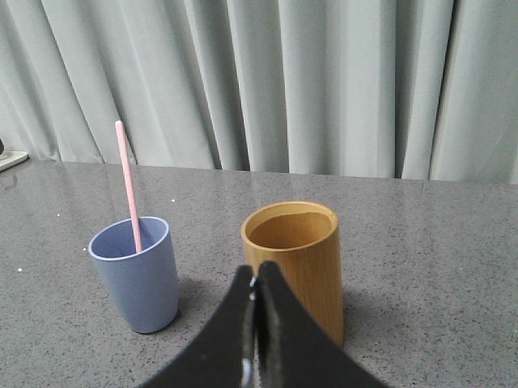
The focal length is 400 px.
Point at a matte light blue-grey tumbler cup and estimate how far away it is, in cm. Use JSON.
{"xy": [141, 280], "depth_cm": 37.8}
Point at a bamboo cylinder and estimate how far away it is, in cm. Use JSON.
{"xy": [292, 234], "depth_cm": 37.5}
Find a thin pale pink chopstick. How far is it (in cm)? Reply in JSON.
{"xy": [119, 128], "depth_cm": 42.1}
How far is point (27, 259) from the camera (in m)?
0.590
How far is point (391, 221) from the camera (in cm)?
55.4
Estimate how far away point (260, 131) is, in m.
0.756
